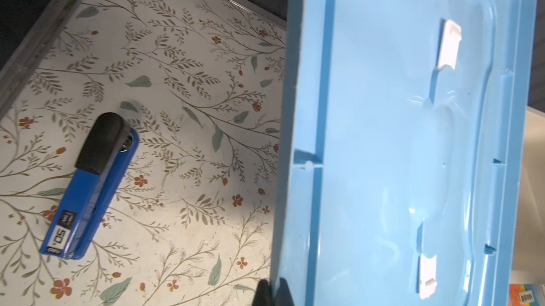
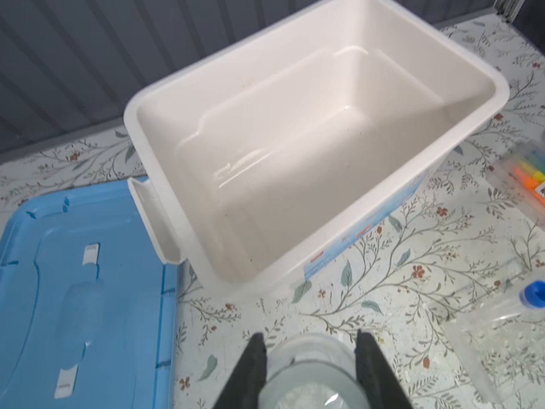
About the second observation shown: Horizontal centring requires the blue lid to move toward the right.
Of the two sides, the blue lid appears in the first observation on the right.
